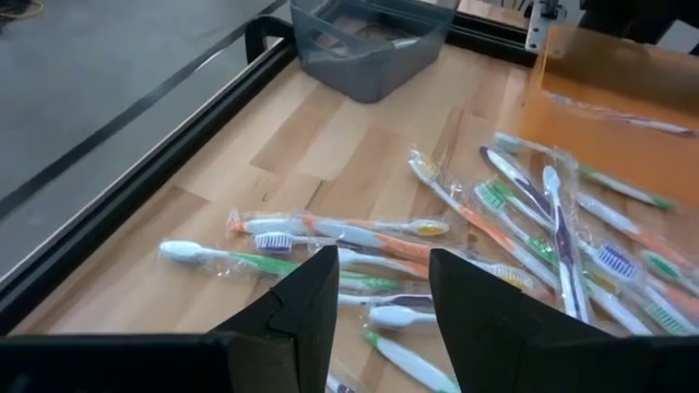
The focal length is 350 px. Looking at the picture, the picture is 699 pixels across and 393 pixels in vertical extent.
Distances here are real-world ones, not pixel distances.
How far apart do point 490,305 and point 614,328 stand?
0.27 metres

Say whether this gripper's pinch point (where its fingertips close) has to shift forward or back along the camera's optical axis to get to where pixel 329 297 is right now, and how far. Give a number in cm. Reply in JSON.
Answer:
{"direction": "back", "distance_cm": 2.4}

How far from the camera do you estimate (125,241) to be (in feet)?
0.94

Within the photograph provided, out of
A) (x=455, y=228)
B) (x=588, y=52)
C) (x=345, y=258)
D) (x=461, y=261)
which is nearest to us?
(x=461, y=261)

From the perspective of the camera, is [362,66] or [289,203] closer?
[289,203]

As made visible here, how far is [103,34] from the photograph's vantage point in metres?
2.01

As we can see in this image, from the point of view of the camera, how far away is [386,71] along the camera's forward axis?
397 mm

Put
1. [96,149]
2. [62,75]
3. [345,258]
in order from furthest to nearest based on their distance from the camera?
[62,75], [96,149], [345,258]

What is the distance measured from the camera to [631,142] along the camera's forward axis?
1.116ft

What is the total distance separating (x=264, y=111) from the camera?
0.40 m

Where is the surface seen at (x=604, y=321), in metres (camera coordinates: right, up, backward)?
(0.193, -0.093, -0.267)

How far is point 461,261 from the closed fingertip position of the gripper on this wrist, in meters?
0.03

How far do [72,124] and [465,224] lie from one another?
1868 millimetres

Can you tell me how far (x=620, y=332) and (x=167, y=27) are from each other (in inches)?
99.81

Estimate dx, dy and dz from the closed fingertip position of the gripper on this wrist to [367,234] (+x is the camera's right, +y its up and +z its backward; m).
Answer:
(0.002, -0.008, -0.171)

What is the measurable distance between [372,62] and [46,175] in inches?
62.27

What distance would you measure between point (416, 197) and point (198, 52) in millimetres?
2055

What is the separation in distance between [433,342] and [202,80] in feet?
6.29

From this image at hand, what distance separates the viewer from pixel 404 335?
25.5 cm

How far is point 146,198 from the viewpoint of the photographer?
31.0 cm

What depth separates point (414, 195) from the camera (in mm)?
337

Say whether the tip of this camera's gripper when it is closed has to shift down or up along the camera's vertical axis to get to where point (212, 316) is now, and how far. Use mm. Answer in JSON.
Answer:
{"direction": "down", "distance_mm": 65}

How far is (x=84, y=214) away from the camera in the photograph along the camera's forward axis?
0.28 meters

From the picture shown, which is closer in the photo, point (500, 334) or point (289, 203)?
point (500, 334)

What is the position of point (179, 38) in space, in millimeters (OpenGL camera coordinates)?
(-1009, 938, -2046)

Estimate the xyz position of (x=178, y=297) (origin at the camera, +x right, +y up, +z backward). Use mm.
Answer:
(-129, -73, -261)
